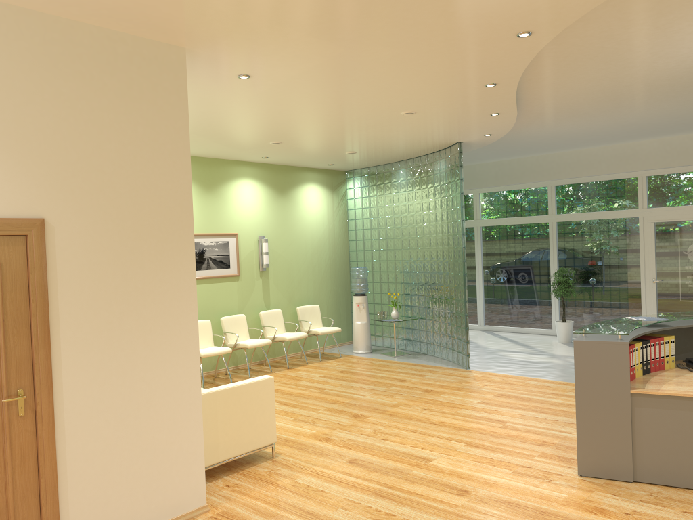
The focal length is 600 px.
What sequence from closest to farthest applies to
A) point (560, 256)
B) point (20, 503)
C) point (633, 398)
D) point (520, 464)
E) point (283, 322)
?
point (20, 503), point (633, 398), point (520, 464), point (283, 322), point (560, 256)

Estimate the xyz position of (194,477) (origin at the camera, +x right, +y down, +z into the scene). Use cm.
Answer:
(-109, 156, 430)

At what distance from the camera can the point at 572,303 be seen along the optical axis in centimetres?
1142

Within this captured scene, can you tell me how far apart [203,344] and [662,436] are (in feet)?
20.5

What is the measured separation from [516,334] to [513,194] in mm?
2809

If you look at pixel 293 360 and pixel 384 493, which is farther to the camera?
pixel 293 360

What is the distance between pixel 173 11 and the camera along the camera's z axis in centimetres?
364

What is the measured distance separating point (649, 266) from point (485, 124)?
4928 millimetres

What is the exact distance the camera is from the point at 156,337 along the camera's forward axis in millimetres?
4096

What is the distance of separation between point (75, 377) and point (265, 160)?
21.7 feet

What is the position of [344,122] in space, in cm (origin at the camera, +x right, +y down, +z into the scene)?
(-3, -162, 711)

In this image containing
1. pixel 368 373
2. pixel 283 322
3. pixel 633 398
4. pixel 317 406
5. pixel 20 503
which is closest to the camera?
pixel 20 503

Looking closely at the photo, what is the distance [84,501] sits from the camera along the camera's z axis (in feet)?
12.2

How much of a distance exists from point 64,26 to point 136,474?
9.46 ft

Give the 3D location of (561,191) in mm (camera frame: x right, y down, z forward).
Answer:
(4111, -1301, 11483)

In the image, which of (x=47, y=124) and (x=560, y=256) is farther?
(x=560, y=256)

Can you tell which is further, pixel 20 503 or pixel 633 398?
pixel 633 398

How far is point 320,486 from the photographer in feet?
15.5

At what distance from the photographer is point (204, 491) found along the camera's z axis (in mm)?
4361

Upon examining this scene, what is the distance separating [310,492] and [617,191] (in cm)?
857

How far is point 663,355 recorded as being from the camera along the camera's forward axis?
5168 mm

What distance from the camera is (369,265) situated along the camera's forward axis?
11.3 metres

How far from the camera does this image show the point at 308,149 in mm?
8958
